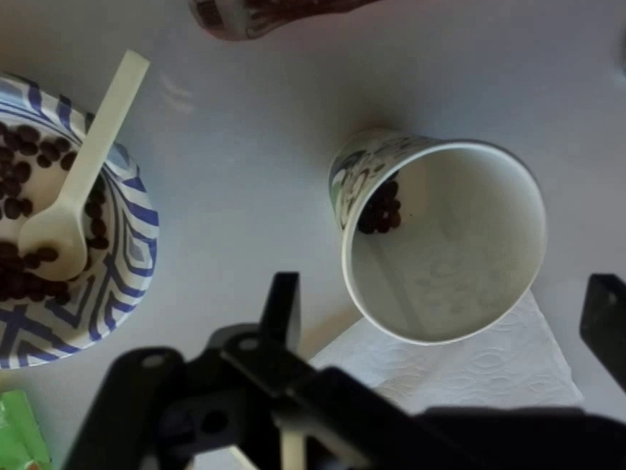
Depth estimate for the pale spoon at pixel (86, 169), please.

About 25.5 cm.

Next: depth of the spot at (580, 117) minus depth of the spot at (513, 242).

Close to 8.7 cm.

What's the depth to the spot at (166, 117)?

Depth: 28.7 cm.

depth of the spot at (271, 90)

About 28.9 cm from the camera.

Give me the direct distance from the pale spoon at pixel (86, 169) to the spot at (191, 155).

About 5.8 cm, straight-line.

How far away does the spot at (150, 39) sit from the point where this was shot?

Maybe 27.2 cm.

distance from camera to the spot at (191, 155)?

The depth is 29.6 cm.

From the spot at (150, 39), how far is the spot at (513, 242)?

It comes to 20.3 cm.

